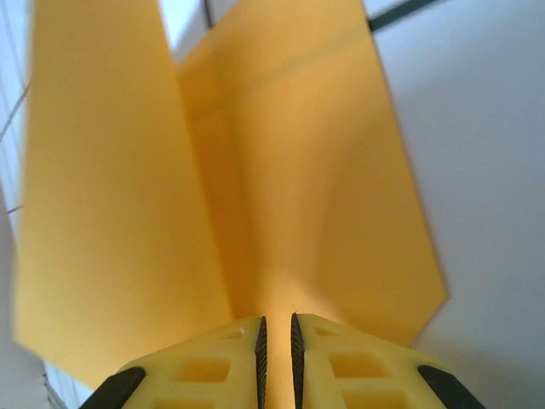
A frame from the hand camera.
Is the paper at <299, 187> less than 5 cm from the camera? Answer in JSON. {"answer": false}
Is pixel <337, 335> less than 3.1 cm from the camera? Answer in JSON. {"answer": false}
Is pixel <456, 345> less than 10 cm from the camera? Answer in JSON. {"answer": true}
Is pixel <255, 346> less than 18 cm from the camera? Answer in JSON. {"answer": true}
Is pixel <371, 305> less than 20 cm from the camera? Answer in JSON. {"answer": true}
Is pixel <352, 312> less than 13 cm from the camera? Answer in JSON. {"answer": true}
